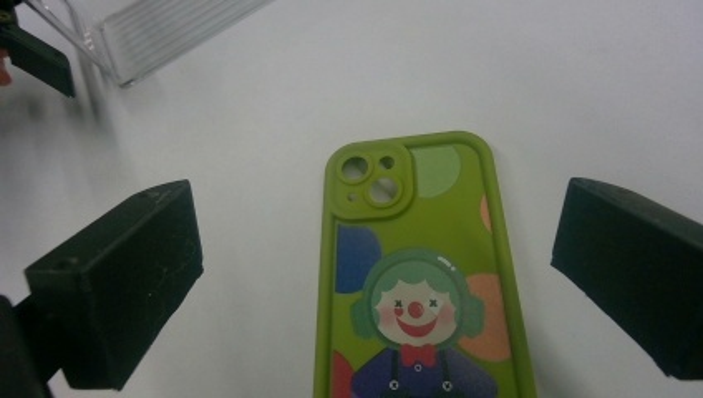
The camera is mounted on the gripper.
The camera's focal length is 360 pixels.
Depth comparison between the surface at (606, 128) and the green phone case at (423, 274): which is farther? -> the surface at (606, 128)
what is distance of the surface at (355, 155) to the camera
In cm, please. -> 16.9 cm
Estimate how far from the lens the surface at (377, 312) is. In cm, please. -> 13.8 cm
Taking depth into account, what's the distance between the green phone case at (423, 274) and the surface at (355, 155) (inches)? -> 2.5 in
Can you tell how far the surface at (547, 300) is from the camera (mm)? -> 136 mm
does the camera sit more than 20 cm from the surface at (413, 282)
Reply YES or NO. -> NO
